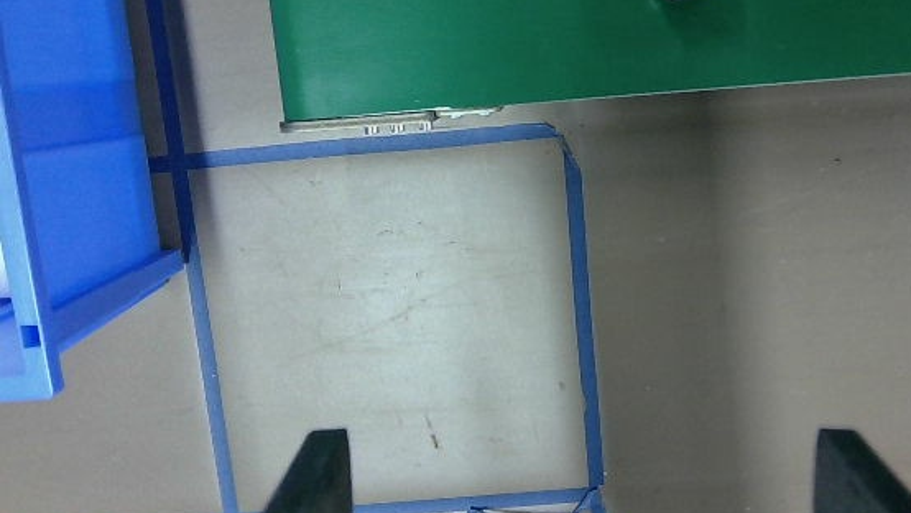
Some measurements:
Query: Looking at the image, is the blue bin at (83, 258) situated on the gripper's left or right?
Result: Left.
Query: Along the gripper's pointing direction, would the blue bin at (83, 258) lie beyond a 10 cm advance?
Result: Yes.
